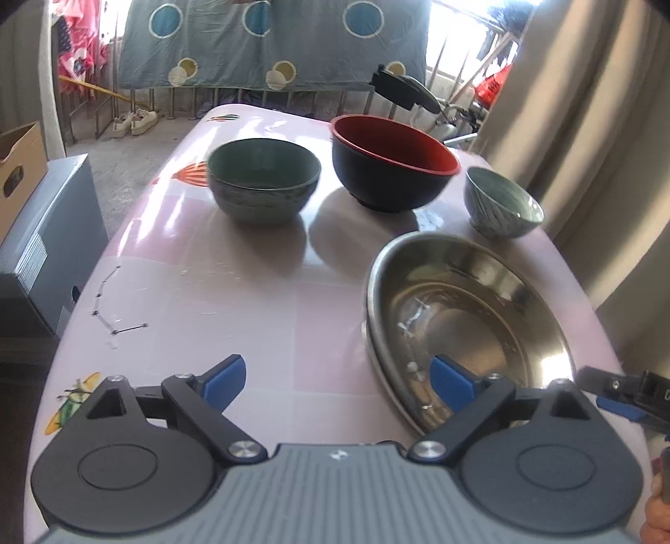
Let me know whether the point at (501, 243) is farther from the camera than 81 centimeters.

No

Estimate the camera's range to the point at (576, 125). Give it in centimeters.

Roughly 54.6 centimeters

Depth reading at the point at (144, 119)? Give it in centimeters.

Roughly 135.2 centimeters

